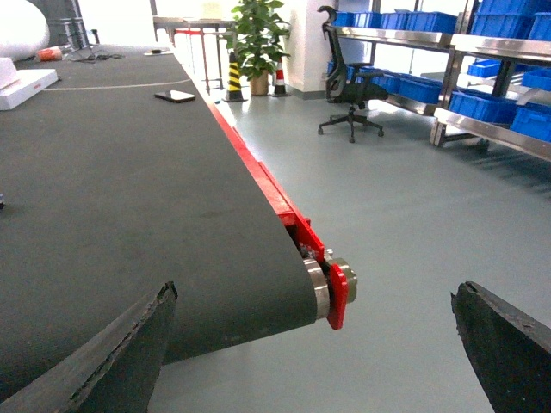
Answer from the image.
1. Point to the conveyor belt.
x=129, y=198
